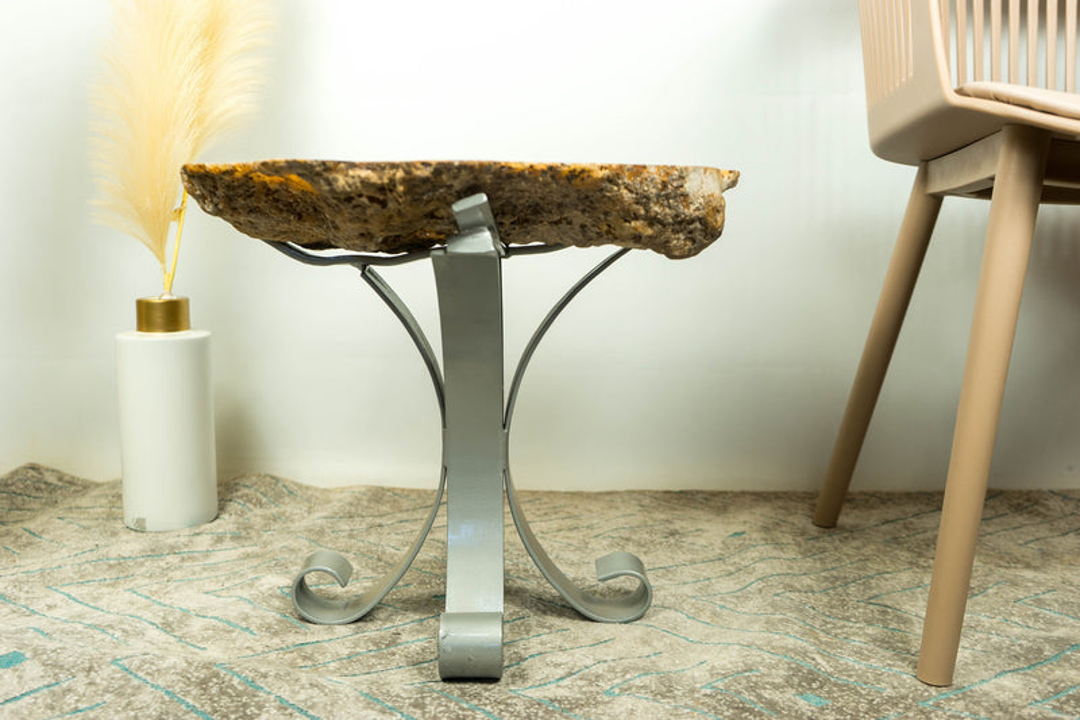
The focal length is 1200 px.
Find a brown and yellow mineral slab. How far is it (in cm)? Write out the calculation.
Position in the image: (442, 184)
Edge pixels: (186, 188), (721, 208)
Span in pixels = sqrt((721 - 186)**2 + (208 - 188)**2) = 535 px
Actual span ~ 39.0 cm
Distance = focal length * actual span / span in pixels = 1200 * 39.0 / 535 = 87.5 cm
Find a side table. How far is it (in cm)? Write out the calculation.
Position in the image: (463, 343)
Edge pixels: (439, 165), (500, 676)
Span in pixels = sqrt((500 - 439)**2 + (676 - 165)**2) = 515 px
Actual span ~ 39.4 cm
Distance = focal length * actual span / span in pixels = 1200 * 39.4 / 515 = 91.8 cm
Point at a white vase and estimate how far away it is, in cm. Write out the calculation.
Position in the image: (165, 420)
Edge pixels: (162, 296), (170, 528)
Span in pixels = sqrt((170 - 162)**2 + (528 - 296)**2) = 232 px
Actual span ~ 24.8 cm
Distance = focal length * actual span / span in pixels = 1200 * 24.8 / 232 = 128.3 cm
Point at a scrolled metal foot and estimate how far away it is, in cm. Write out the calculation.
Position in the image: (344, 573)
Edge pixels: (300, 613), (444, 489)
Span in pixels = sqrt((444 - 300)**2 + (613 - 489)**2) = 190 px
Actual span ~ 16.1 cm
Distance = focal length * actual span / span in pixels = 1200 * 16.1 / 190 = 101.7 cm
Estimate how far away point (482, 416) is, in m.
0.951
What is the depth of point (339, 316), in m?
1.447
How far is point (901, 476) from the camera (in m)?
1.455
